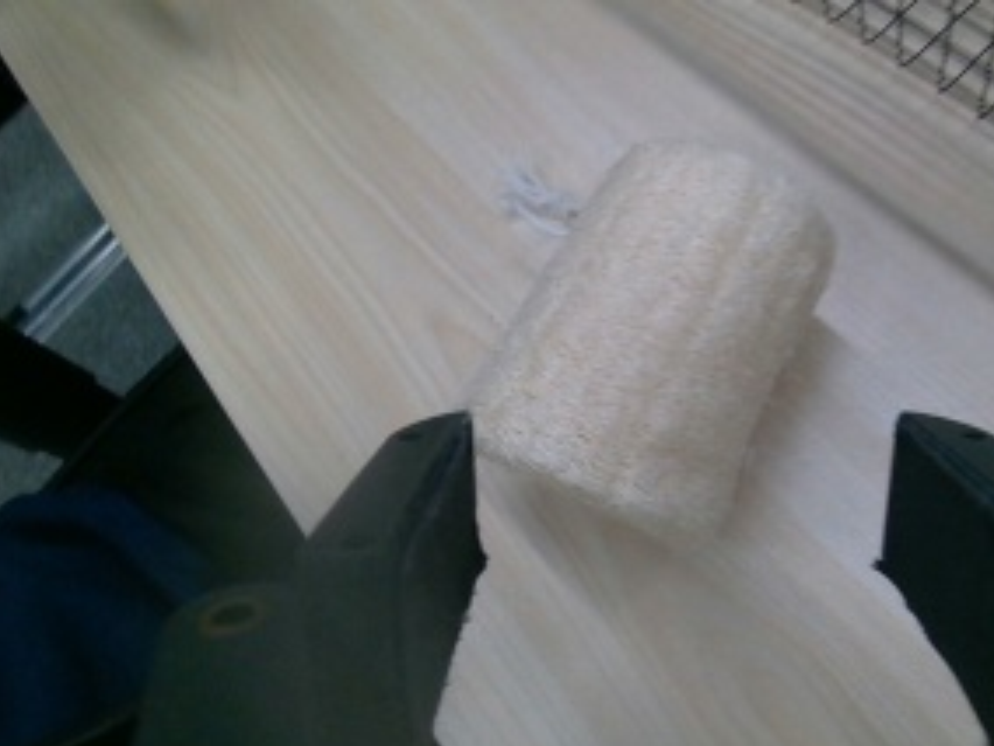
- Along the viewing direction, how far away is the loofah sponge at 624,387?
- 0.146 m from the camera.
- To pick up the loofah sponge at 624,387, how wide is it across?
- Close to 0.052 m.
